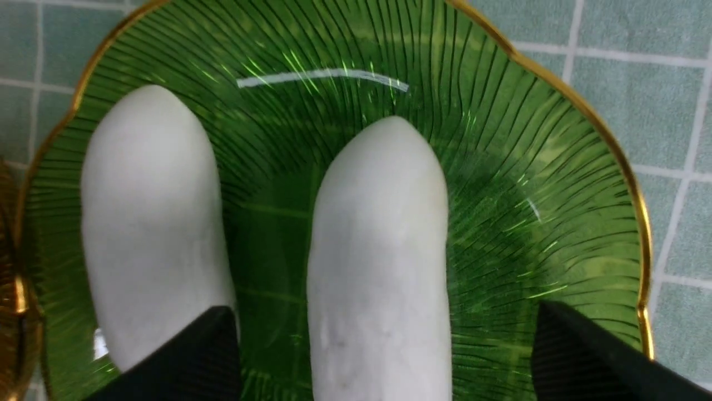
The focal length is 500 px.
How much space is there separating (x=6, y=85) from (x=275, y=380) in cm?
19.3

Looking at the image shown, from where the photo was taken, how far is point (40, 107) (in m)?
0.243

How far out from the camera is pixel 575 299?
0.196m

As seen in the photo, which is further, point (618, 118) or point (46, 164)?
point (46, 164)

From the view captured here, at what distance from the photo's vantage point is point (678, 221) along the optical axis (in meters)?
0.193

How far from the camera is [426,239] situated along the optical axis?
0.534ft

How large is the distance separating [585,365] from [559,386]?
1.4 cm

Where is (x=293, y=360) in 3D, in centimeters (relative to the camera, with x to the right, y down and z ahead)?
(-3.4, 7.0, 23.3)

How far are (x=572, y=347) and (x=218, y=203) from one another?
0.150 m

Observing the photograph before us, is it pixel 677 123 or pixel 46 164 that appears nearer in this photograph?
pixel 677 123

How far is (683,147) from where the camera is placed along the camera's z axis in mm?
189

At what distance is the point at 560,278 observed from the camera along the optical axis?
0.647 ft

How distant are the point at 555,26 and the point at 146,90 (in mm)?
159

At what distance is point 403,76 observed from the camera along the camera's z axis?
20.2 cm

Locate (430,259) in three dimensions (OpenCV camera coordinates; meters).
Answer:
(0.021, 0.016, 0.164)

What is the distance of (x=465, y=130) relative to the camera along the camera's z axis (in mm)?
198

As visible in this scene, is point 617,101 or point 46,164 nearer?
point 617,101

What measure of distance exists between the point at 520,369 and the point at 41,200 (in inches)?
8.98

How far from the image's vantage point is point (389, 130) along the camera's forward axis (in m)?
0.179

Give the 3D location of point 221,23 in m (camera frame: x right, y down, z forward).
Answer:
(-0.061, -0.078, 0.211)

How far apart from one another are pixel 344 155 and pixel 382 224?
0.032 meters
